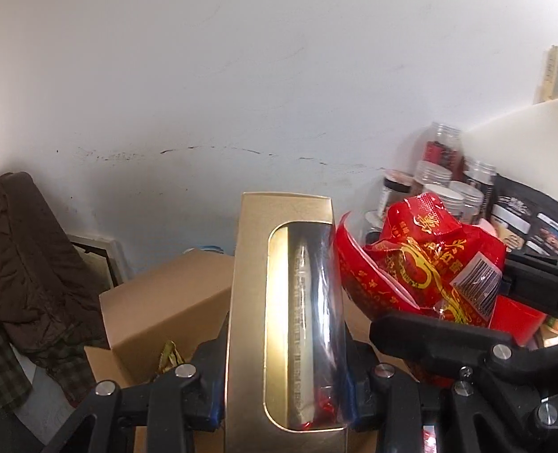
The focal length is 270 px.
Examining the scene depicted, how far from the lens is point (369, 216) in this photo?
1.644 feet

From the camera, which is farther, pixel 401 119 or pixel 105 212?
pixel 105 212

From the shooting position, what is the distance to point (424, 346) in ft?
0.24

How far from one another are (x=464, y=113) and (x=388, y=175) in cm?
20.5

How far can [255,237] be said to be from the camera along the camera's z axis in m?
0.10

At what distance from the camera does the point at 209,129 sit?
0.52m

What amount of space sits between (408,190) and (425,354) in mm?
423

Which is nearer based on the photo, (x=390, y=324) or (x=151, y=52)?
(x=390, y=324)

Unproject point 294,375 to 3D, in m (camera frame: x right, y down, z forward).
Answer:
(0.005, 0.045, 0.074)

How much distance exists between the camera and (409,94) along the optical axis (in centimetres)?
41.1

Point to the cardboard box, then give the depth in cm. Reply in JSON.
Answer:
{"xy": [167, 302], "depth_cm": 30.5}

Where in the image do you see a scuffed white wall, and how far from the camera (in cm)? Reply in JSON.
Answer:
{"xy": [238, 80], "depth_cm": 46.4}

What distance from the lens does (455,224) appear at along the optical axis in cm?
12.1

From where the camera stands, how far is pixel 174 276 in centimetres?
40.9

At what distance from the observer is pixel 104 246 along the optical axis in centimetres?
72.6

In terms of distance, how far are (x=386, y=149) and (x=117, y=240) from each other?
75.2 cm

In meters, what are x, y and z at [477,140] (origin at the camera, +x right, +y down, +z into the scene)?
(0.368, -0.170, 0.396)

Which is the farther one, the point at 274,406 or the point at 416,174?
the point at 416,174

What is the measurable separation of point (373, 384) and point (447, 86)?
1.709ft
